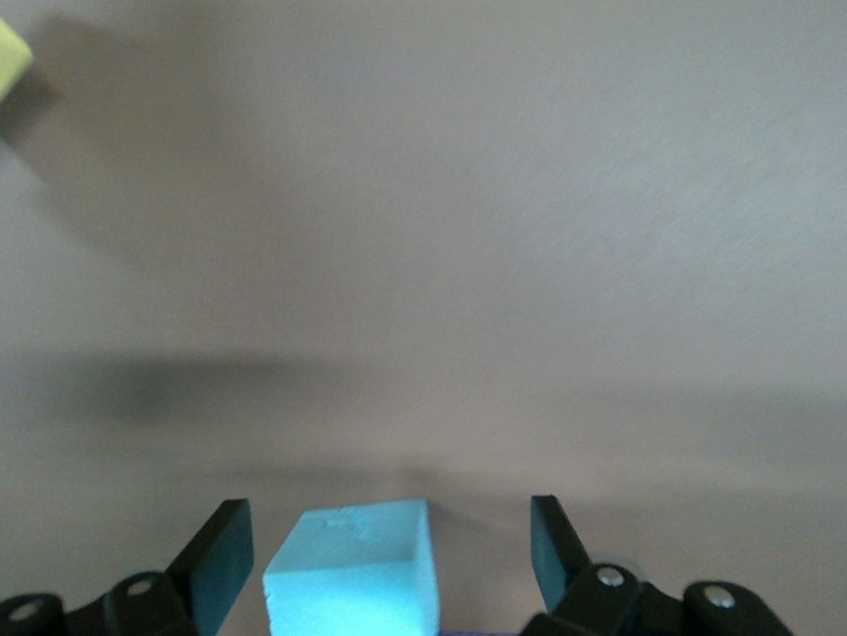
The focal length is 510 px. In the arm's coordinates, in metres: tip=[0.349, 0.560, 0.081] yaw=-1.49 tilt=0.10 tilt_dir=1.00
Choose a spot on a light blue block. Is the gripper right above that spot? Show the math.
Light blue block: at (350, 578)
Where the gripper would land: (416, 432)
Offset right in the picture ≈ -0.021 m
Offset up in the picture ≈ -0.041 m
Picture right, in the arm's axes = (cos(yaw), sin(yaw)) = (cos(-1.49), sin(-1.49)) = (0.081, -0.997)
Picture up, in the arm's axes = (-sin(yaw), cos(yaw)) = (0.997, 0.081)
Move = offset right × picture right + offset up × picture up = -0.021 × (0.081, -0.997) + (-0.041) × (0.997, 0.081) = (-0.043, 0.018) m
Goal = tip + move = (0.349, 0.560) + (-0.043, 0.018) = (0.306, 0.578) m
Length of the move = √((-0.043)² + 0.018²) = 0.047 m
Lined up (within 0.02 m)? 0.047 ≥ 0.02, so no
